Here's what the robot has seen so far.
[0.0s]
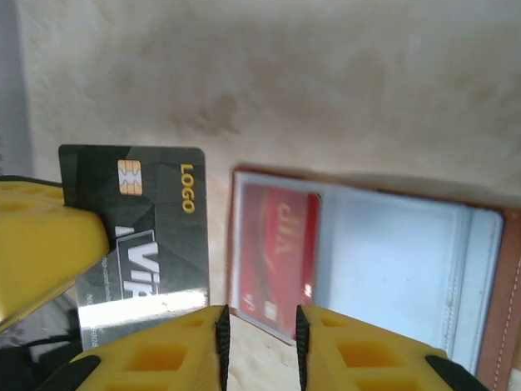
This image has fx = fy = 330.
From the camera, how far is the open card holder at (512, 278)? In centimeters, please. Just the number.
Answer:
12.0
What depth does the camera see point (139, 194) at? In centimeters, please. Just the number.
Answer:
10.9
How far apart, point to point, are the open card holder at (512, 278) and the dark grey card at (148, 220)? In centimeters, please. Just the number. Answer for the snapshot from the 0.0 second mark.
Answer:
13.4
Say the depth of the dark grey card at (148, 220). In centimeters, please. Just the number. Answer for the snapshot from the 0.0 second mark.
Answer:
11.2
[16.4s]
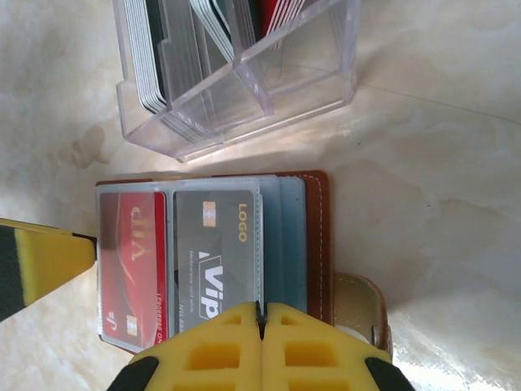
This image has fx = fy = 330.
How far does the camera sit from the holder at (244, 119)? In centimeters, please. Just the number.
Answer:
14.5
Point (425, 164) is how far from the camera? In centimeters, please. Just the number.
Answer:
11.3
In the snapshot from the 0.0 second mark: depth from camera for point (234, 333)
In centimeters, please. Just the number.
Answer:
24.0
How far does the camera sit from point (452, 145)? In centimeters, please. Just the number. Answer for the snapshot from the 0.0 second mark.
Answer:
13.1
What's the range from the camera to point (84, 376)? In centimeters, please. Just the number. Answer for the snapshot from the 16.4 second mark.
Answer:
23.1
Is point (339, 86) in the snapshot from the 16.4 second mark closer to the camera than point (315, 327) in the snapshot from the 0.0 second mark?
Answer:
No.
